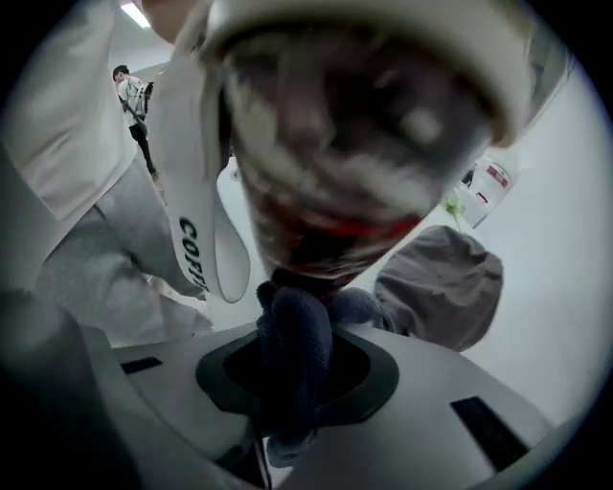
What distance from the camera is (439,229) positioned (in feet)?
0.530

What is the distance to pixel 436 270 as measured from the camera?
0.452 ft
